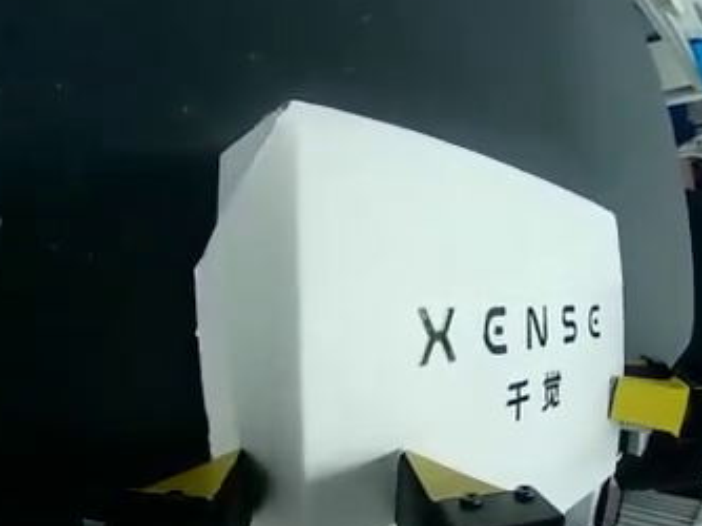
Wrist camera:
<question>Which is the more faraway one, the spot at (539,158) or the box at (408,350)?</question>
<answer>spot at (539,158)</answer>
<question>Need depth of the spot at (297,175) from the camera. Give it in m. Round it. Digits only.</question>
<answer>0.10</answer>
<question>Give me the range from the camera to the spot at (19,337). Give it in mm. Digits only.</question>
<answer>92</answer>
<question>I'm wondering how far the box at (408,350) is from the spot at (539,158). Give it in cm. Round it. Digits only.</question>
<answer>18</answer>
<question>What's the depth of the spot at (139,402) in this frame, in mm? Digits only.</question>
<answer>110</answer>
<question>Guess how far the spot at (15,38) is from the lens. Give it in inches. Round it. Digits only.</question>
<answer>4</answer>
